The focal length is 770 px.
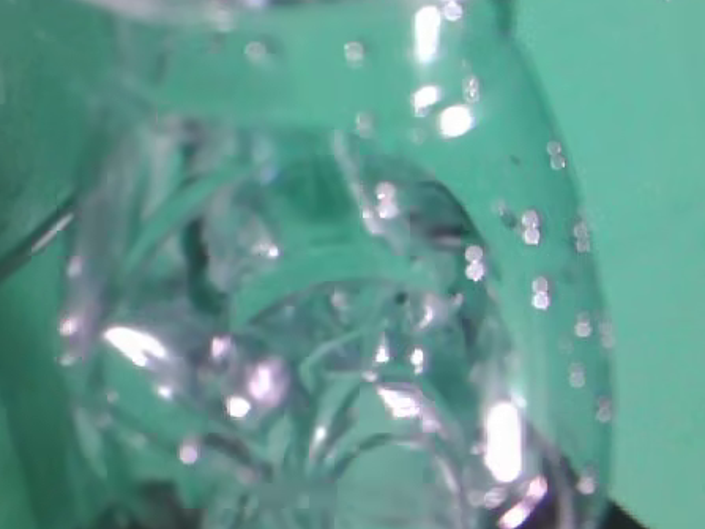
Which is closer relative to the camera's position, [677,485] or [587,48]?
[587,48]

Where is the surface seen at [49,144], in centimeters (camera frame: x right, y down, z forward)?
(-6.9, -2.8, 17.8)

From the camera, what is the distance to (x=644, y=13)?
0.325 metres

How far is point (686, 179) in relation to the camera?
344 millimetres

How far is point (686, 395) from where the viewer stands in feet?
1.134

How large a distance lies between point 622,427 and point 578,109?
0.418 ft

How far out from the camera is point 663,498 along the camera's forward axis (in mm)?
333

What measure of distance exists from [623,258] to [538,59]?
90 mm

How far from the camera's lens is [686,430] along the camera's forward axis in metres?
0.346

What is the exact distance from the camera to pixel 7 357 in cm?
17.4

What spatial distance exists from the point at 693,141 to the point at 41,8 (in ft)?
0.928

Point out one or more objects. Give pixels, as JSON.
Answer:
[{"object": "bottle", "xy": [328, 326]}]

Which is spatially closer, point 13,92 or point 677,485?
point 13,92

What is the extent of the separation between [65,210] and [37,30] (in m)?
0.042

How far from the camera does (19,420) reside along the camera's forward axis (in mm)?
176

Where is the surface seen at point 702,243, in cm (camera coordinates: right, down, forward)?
(15.9, -1.0, 35.2)

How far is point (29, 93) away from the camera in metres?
0.175

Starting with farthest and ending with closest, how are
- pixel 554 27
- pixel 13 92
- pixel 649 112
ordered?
pixel 649 112
pixel 554 27
pixel 13 92
